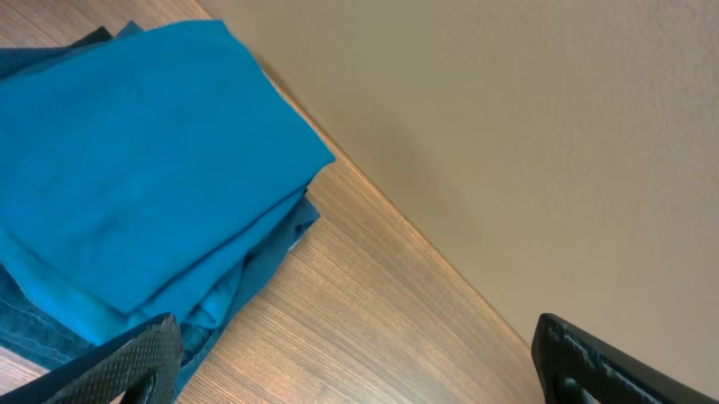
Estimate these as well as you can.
Gripper needs to go left or right to reach the cloth located at [163, 157]? left
How far back from the lens is the cloth located at [163, 157]? 25.4cm
